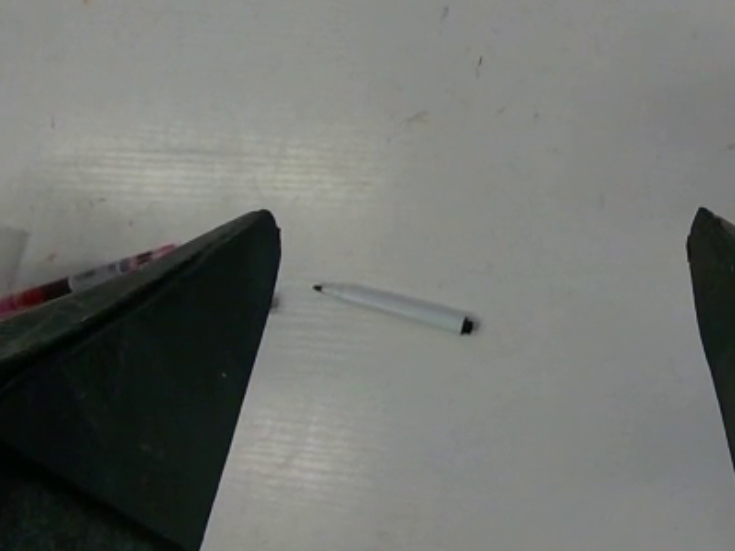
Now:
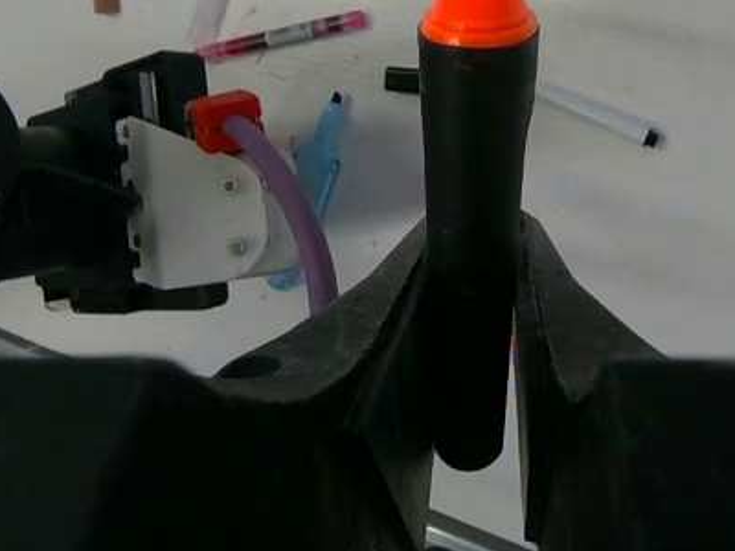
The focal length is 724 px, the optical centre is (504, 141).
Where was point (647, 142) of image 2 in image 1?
[464, 330]
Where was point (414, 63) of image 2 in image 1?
hidden
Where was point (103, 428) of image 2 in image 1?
on the gripper
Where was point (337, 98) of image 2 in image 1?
hidden
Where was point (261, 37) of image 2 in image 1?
[64, 283]
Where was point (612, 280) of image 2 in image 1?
[451, 469]
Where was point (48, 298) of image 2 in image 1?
out of view
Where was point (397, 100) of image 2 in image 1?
hidden
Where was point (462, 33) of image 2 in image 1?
moved
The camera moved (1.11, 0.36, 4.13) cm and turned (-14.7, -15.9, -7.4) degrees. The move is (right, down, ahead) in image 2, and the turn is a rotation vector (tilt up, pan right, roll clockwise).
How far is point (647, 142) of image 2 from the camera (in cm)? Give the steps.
Same point in image 1: (464, 330)
Lens distortion: small
Without the rotation = (464, 330) rotated by (14.7, 15.9, 7.4) degrees = (654, 148)
Disparity in x = 654 - 647 = 7 px, too small to triangulate
Depth ≈ 34.4 cm
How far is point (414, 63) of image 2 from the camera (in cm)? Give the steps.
Same point in image 1: hidden, so can't triangulate
Depth ≈ 38.4 cm
